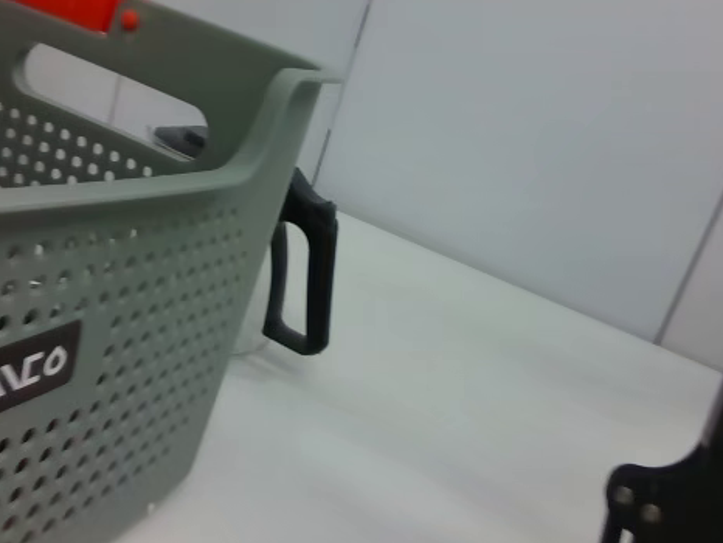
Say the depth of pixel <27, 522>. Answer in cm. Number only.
29.0
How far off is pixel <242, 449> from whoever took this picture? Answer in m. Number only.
0.472
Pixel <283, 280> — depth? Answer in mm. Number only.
558
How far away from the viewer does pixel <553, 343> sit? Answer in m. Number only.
0.825
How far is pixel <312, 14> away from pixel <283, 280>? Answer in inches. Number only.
16.1
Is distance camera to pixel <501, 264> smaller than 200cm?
Yes
